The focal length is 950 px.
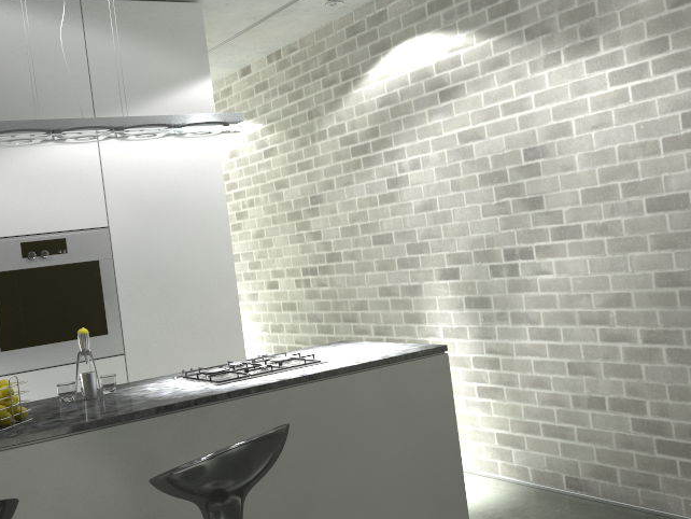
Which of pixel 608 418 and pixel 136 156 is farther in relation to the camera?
pixel 136 156

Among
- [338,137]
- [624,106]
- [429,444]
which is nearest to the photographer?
[429,444]

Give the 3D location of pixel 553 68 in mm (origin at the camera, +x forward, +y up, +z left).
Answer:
(4734, 966, -1052)

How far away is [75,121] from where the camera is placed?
4.01 m

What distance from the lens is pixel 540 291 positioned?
5028 millimetres

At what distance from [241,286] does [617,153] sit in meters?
4.55

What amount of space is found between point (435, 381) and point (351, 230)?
2.71 meters

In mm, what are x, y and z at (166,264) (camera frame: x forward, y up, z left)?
(5487, -25, 1005)

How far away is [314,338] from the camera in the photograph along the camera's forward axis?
7308mm

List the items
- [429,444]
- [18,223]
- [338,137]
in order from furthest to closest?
[338,137]
[18,223]
[429,444]

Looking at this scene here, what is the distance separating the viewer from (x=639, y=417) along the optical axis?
4.52m

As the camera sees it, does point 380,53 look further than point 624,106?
Yes

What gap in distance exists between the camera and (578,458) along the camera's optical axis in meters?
4.93

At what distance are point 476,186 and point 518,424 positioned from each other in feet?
4.47

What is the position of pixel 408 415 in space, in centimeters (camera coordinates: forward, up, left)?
(399, -65, -26)

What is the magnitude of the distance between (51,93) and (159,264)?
1.09 metres

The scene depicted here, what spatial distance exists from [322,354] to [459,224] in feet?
5.14

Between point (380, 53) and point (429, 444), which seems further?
point (380, 53)

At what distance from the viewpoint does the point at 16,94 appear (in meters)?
5.13

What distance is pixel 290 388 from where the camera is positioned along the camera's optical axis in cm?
372

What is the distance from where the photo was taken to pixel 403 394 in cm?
398

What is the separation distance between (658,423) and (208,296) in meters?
2.61

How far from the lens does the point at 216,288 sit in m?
5.63
